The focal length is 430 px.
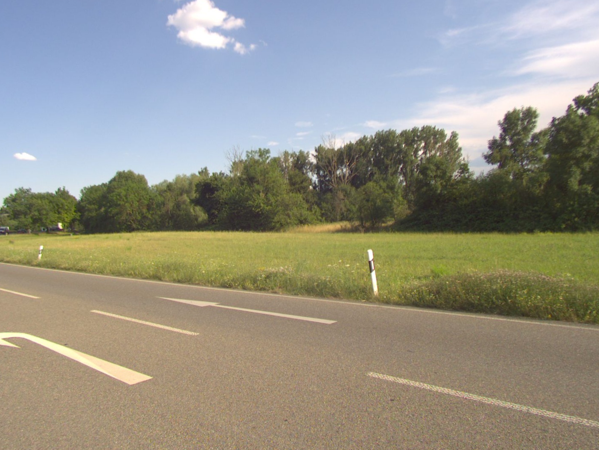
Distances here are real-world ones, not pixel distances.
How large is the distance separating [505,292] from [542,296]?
0.53 metres

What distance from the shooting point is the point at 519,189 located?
1533 inches

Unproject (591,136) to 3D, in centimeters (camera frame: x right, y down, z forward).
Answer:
(2323, -688, 3643)

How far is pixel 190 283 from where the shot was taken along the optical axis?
12.6 meters

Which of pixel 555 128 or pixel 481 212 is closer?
pixel 555 128

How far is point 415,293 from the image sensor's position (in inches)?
349

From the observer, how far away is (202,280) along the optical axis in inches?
490

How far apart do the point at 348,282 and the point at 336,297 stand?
1.91 feet

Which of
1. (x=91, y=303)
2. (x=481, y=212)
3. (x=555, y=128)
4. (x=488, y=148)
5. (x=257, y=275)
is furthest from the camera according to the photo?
(x=488, y=148)

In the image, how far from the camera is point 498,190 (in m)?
40.1

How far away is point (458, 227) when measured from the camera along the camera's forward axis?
4234 cm

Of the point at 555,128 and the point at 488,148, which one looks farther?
the point at 488,148

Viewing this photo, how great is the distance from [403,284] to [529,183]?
110 ft

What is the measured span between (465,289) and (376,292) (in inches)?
72.6

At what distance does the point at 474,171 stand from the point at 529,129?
753 cm

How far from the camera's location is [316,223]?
70.0m

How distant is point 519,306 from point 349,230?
44.3 metres

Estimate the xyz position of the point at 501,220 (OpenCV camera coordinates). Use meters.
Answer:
(17.97, -0.34, 39.96)

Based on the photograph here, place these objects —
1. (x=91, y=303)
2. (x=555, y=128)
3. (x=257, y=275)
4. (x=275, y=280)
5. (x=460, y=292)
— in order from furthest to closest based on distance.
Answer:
(x=555, y=128) → (x=257, y=275) → (x=275, y=280) → (x=91, y=303) → (x=460, y=292)

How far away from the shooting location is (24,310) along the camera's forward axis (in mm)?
8086

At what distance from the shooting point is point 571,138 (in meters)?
36.7

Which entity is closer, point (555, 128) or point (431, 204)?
point (555, 128)

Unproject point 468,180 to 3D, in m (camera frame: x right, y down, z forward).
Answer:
(15.53, -3.94, 41.14)
